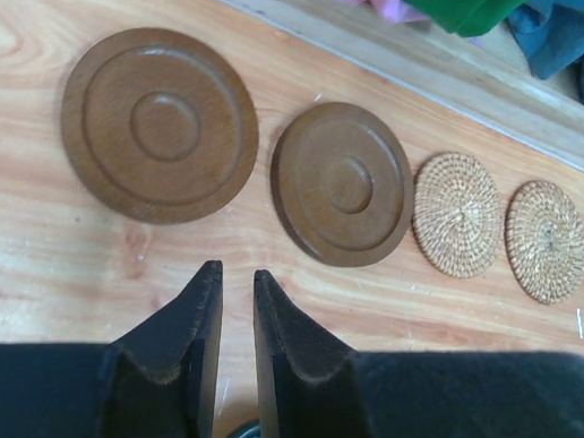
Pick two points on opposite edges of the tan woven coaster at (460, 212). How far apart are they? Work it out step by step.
Real size ~ 9.5 cm
Edges: (458, 154), (458, 276)
Size in pixels = 276 - 154 = 122 px
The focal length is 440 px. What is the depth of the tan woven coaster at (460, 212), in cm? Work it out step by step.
Depth = focal length * real size / size in pixels = 440 * 9.5 / 122 = 34.3 cm
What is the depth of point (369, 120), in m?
0.302
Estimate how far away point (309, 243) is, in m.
0.270
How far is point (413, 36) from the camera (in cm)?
27.6
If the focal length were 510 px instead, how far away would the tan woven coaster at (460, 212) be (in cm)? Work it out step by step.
Depth = focal length * real size / size in pixels = 510 * 9.5 / 122 = 39.7 cm
